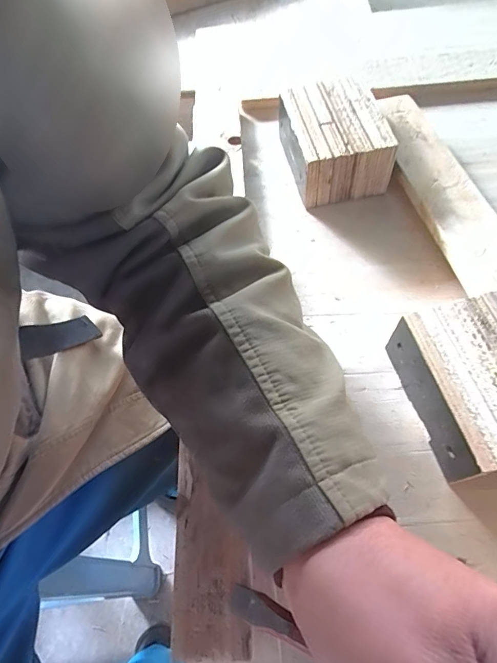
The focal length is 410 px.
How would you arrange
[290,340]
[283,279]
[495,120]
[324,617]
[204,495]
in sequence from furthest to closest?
[495,120], [204,495], [283,279], [290,340], [324,617]

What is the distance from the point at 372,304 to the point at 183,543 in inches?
10.07

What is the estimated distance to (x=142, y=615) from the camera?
2.606 ft

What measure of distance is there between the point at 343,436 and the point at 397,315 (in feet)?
0.706

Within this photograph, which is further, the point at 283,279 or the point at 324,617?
the point at 283,279

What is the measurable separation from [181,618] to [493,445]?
0.723 feet

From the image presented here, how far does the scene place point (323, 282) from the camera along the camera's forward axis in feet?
1.281

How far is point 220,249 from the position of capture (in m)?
0.233

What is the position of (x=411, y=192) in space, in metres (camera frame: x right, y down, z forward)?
(0.164, -0.140, 0.410)

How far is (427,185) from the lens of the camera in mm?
410

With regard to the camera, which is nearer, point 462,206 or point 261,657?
point 261,657

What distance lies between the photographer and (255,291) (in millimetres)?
230

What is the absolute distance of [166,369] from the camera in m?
0.243

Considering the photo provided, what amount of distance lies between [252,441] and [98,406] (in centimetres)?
24.9

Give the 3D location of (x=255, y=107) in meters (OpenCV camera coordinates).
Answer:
(0.009, -0.280, 0.509)

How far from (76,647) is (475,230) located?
3.149ft

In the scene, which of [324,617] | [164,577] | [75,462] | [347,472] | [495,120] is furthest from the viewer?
[164,577]

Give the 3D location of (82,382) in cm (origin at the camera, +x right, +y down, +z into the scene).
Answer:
(-16.1, 5.0, 39.6)

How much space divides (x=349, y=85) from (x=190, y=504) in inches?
16.65

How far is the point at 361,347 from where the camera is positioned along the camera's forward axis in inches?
14.14

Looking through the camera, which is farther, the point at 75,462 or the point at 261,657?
the point at 75,462

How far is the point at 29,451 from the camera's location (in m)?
0.336

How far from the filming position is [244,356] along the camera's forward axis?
0.207 m
